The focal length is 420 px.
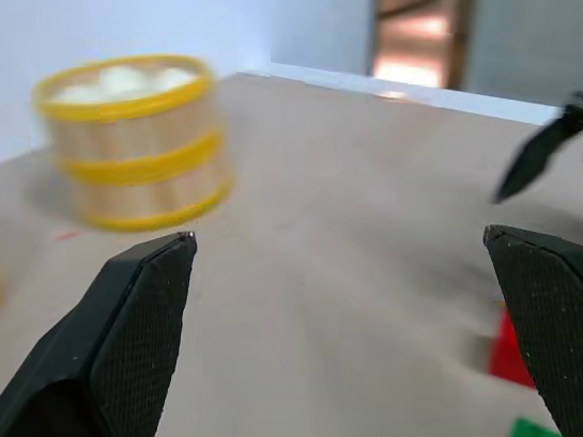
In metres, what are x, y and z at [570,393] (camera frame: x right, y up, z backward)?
(0.047, -0.030, -0.069)

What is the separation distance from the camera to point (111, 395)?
61 millimetres

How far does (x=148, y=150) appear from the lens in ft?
1.202

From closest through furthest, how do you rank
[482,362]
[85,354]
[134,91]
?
1. [85,354]
2. [482,362]
3. [134,91]

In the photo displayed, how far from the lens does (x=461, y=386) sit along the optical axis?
0.245 metres

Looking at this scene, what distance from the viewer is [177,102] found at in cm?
35.8

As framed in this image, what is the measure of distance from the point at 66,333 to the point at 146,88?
14.69 inches

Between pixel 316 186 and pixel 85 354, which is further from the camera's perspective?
pixel 316 186

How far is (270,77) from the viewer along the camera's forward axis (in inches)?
32.89

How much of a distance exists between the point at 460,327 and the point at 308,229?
16.4 centimetres

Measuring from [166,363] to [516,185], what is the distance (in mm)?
225

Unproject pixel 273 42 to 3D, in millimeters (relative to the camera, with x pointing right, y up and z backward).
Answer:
(-37, 369, -881)

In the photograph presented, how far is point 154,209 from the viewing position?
1.305 ft

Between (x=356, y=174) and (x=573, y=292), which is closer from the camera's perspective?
(x=573, y=292)

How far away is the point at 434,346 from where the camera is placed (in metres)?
0.271

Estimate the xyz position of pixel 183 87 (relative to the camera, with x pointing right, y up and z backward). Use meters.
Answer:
(-0.093, 0.114, -0.367)

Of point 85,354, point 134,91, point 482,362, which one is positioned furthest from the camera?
point 134,91

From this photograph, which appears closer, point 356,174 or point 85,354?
point 85,354

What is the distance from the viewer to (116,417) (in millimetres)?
62

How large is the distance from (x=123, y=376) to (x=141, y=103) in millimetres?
315

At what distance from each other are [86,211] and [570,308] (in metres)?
0.415

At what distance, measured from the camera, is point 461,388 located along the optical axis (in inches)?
9.61

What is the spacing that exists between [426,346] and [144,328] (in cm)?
24.0
